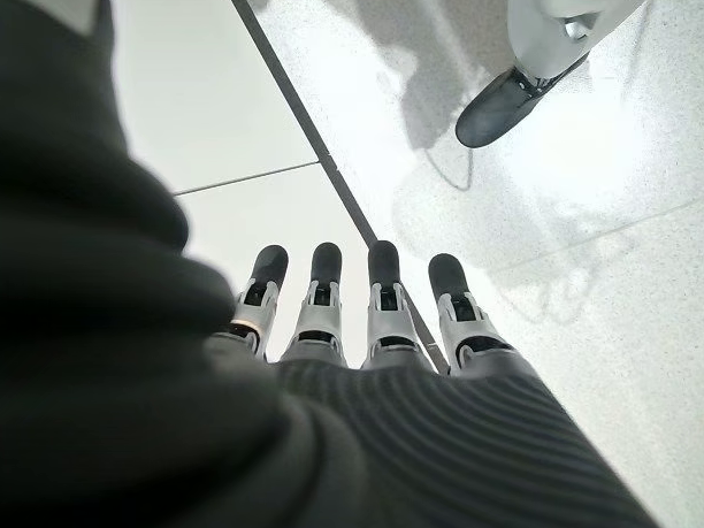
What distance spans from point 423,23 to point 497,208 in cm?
28.1

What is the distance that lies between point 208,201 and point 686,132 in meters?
0.565

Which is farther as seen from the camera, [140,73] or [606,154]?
[606,154]

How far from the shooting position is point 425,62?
0.492 m

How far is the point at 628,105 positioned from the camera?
44.4 cm

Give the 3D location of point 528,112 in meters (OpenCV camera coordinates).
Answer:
(0.232, -0.201, 0.468)

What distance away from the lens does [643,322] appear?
51.7 centimetres

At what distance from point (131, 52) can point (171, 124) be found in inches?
3.04

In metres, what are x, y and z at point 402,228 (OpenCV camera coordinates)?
(0.084, -0.060, 0.585)

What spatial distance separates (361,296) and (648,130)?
0.414 m

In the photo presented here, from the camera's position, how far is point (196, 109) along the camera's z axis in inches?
13.58

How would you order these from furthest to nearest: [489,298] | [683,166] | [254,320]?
1. [489,298]
2. [683,166]
3. [254,320]

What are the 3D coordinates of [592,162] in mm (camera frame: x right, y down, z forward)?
(320, -135, 476)

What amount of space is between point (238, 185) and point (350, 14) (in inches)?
13.05

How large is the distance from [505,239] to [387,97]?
284mm

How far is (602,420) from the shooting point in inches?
22.59

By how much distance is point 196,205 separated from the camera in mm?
305

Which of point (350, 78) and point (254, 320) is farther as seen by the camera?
point (350, 78)

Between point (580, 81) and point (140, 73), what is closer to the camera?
point (140, 73)

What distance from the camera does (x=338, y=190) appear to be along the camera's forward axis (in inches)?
21.39

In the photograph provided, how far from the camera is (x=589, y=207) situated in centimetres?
49.5

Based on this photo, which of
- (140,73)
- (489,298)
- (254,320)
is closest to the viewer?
(254,320)

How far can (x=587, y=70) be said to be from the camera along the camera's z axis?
446mm
